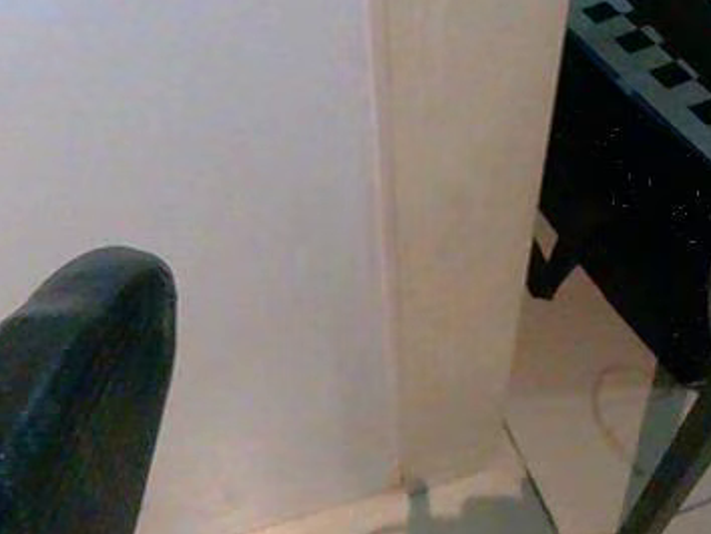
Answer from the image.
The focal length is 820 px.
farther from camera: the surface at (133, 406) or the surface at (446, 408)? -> surface at (446, 408)
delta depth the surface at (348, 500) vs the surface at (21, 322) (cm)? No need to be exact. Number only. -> 74
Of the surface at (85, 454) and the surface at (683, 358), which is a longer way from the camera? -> surface at (683, 358)
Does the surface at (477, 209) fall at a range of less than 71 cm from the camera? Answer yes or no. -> Yes.
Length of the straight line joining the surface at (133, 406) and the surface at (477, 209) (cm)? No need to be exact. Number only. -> 43
